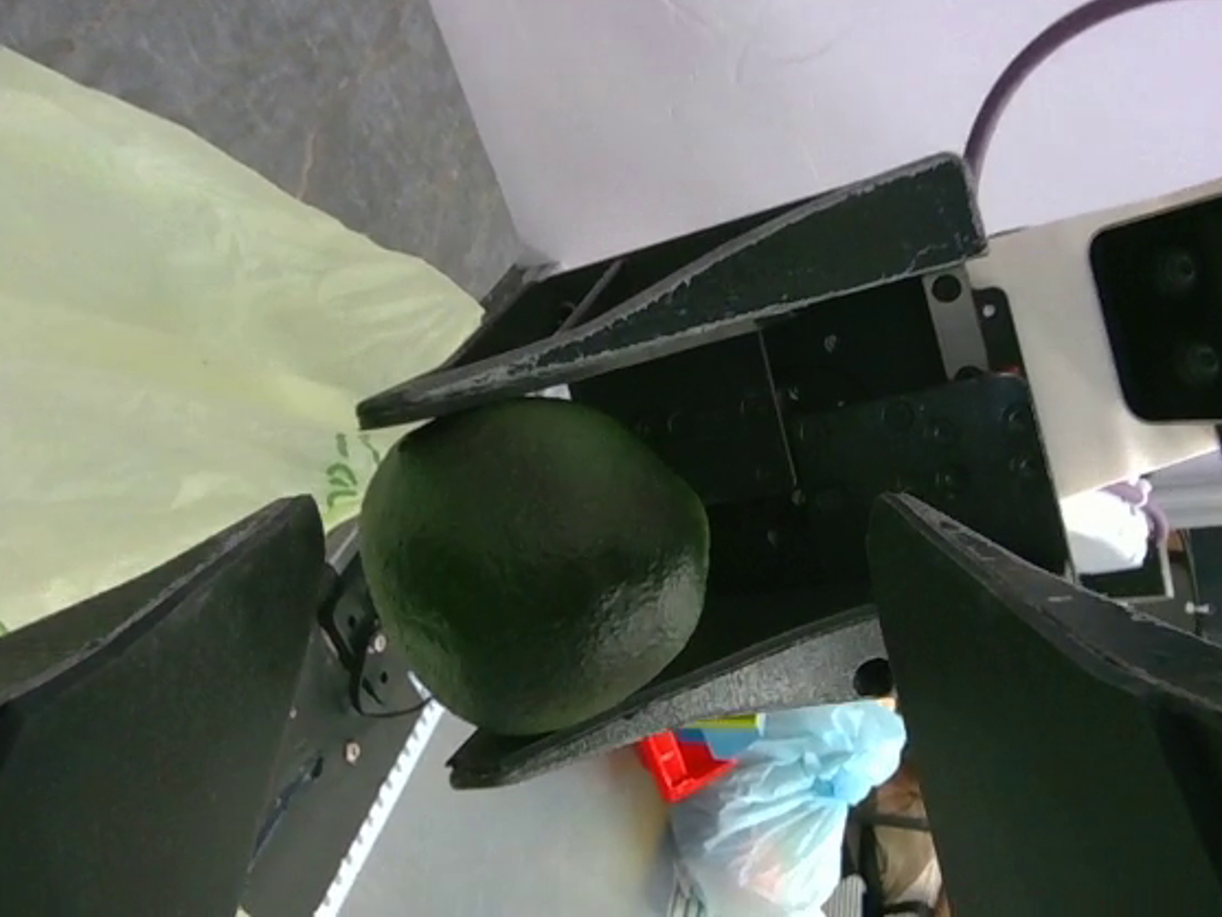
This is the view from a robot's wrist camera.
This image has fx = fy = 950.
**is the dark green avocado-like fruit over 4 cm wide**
Yes.

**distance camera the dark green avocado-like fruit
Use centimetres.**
14.2

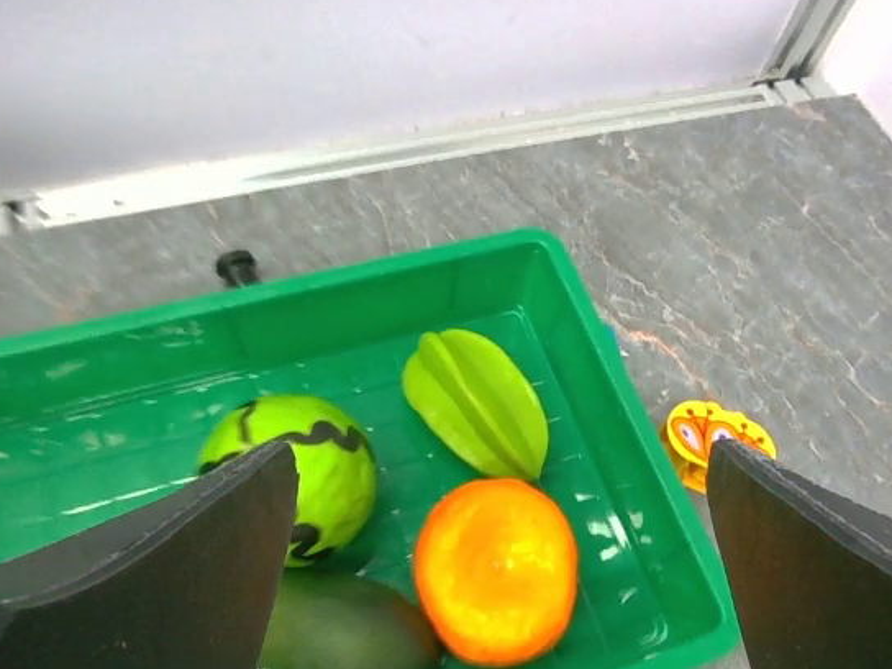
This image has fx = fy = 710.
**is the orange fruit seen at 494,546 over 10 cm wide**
No.

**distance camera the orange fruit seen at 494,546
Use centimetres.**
31.7

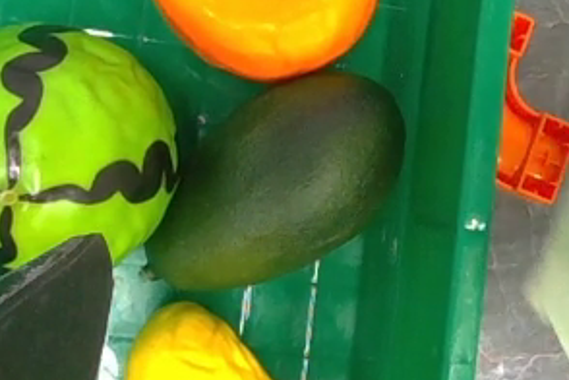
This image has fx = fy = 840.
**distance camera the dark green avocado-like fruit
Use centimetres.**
26.3

